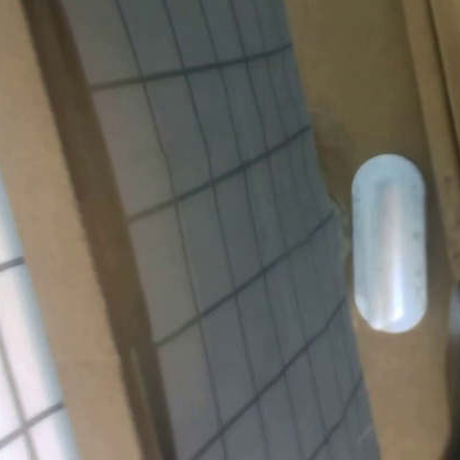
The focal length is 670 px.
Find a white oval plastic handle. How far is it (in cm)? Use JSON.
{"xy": [388, 183], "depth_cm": 14.8}
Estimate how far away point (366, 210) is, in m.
0.15
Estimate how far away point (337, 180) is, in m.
0.16
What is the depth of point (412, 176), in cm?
14.8
